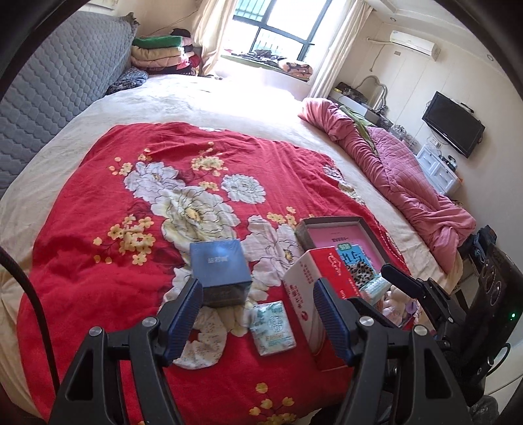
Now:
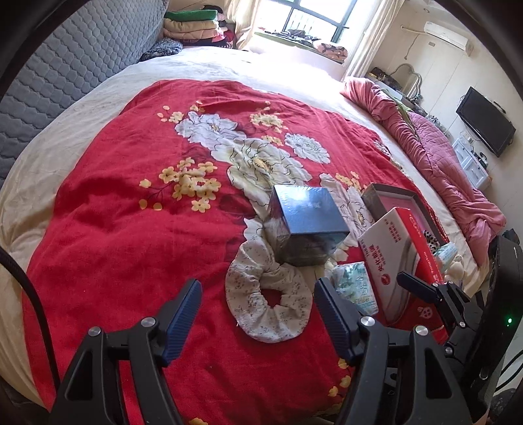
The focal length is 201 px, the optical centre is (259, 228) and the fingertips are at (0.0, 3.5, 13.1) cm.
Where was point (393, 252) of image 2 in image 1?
[308, 293]
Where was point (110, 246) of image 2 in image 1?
[75, 295]
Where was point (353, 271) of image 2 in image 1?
[267, 311]
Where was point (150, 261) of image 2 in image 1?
[103, 306]
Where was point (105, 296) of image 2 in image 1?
[75, 332]
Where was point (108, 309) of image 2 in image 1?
[77, 341]
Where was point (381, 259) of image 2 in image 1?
[299, 298]
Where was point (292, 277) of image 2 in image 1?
[205, 319]
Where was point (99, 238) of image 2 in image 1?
[67, 287]
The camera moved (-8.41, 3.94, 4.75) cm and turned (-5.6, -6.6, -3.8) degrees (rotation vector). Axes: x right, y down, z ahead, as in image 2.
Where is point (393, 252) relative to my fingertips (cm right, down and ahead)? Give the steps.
In image 1: (308, 293)
Lens distortion: too large to triangulate
Estimated depth ≈ 22.7 cm
Right of the camera ≈ 18.2 cm
Down from the camera ≈ 3.2 cm
Offset = (right, down, depth) − fingertips = (18.2, 3.2, 22.7) − (0.0, 3.5, 13.1) = (18.2, -0.3, 9.6) cm
Is that point where the fingertips would close? no
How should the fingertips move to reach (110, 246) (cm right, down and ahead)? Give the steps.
In image 1: (75, 295)
Lens distortion: too large to triangulate
Estimated depth ≈ 17.3 cm
Right of the camera ≈ -16.1 cm
Down from the camera ≈ 1.9 cm
Offset = (right, down, depth) − fingertips = (-16.1, 1.9, 17.3) − (0.0, 3.5, 13.1) = (-16.1, -1.6, 4.2) cm
Is that point where the fingertips would close? no
